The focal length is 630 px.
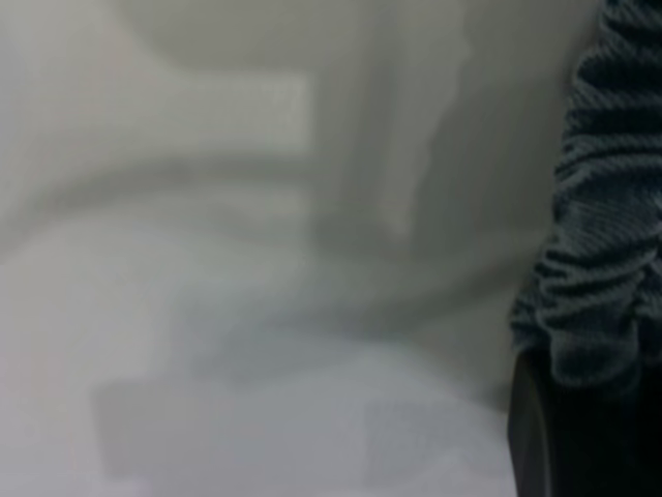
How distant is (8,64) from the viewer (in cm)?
17.3

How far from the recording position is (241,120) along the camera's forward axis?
0.593 ft

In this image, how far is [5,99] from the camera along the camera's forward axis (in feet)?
0.572

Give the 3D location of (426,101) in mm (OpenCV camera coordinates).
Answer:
(26, -45, 184)

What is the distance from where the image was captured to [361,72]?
0.181 metres

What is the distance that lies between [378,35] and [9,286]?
0.128 meters

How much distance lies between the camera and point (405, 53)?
7.09 inches

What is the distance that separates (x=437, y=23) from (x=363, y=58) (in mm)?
23

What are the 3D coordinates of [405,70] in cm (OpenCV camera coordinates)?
(1.9, -5.3, 18.1)

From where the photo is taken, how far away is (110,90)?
176 millimetres

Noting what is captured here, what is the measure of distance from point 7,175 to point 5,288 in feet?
0.107

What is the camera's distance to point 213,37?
175mm

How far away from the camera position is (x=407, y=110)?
0.604ft

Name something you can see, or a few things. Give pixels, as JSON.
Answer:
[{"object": "elastic waistband", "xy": [610, 207]}]
